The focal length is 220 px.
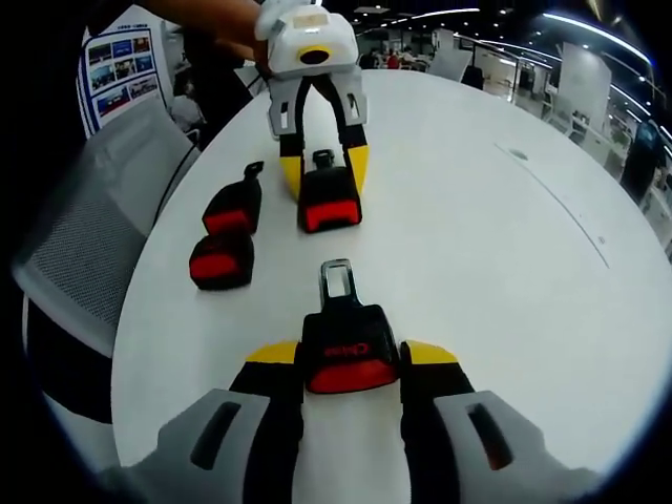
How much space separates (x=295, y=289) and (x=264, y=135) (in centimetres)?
36.9

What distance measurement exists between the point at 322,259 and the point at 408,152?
21.5 cm

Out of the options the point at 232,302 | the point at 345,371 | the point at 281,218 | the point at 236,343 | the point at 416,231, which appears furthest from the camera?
the point at 281,218

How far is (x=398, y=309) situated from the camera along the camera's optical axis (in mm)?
144

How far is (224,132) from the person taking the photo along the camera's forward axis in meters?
0.478

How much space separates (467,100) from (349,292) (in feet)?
2.684

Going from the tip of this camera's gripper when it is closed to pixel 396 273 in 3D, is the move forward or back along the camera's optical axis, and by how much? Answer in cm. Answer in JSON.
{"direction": "forward", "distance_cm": 3.8}

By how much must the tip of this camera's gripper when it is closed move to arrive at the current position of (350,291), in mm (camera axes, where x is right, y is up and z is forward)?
(0, 32, 22)

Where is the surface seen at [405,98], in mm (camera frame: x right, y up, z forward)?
(184, 440, 532)

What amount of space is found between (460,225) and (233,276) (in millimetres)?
202

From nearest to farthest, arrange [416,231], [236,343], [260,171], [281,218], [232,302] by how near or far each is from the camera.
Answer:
1. [236,343]
2. [232,302]
3. [416,231]
4. [281,218]
5. [260,171]

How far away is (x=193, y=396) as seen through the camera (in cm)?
10.3

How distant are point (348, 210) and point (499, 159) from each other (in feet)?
0.998

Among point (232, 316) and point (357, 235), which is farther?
point (357, 235)

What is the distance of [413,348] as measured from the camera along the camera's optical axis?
0.321 ft

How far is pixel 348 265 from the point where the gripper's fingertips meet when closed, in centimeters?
6.2

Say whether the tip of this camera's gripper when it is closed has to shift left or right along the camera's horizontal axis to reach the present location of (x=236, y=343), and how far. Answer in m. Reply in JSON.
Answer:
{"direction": "left", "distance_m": 0.079}

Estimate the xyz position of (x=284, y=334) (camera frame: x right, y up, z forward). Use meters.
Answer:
(-0.040, -0.059, 0.137)

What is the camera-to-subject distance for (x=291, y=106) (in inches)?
7.04

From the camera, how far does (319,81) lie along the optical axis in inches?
7.32

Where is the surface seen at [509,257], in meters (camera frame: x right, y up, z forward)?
(0.151, -0.010, 0.161)

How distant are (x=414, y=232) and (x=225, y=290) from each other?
0.169 m

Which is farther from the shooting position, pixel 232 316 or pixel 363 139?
pixel 363 139

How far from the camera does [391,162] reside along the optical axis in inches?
10.73

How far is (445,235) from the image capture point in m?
0.184

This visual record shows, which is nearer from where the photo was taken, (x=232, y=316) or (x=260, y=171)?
(x=232, y=316)

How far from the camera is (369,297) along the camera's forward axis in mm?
152
